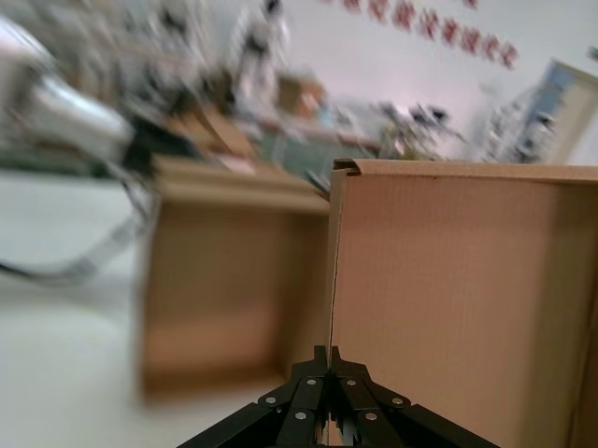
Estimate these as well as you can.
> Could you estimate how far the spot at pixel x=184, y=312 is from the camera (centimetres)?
The spot at pixel x=184, y=312 lies at roughly 39.1 centimetres from the camera.
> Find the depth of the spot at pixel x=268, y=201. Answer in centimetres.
The z-distance from the camera to the spot at pixel x=268, y=201 is 36.4 centimetres.
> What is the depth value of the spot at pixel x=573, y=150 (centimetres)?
The spot at pixel x=573, y=150 appears at a camera distance of 522.8 centimetres.
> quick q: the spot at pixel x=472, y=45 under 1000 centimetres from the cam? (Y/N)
Y
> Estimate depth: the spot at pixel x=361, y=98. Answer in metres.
Relative to the camera, the spot at pixel x=361, y=98 sits at a depth of 4.379 metres.
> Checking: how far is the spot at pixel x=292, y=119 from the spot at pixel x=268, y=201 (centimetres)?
The distance of the spot at pixel x=292, y=119 from the spot at pixel x=268, y=201 is about 256.1 centimetres.
